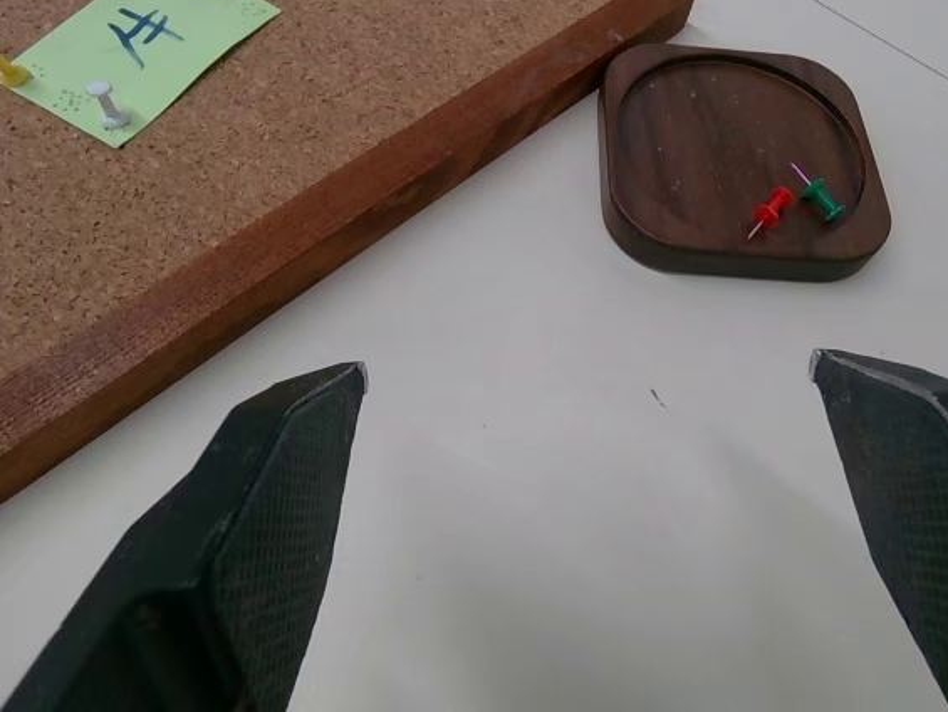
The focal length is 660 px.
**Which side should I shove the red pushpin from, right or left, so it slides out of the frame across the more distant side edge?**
Right

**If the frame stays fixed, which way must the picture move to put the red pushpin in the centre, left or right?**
Left

